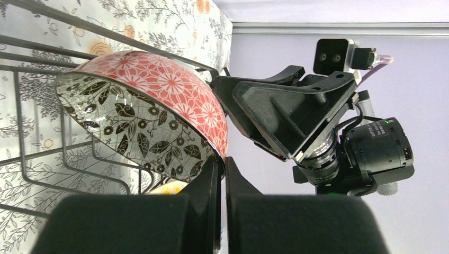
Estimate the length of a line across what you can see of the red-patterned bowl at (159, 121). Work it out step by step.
True size ≈ 8.7 cm
Edges: (82, 64), (224, 157)
Size in pixels = sqrt((224 - 82)^2 + (157 - 64)^2) = 170 px
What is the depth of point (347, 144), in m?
0.269
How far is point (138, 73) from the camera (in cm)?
10.7
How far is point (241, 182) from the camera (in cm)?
9.7
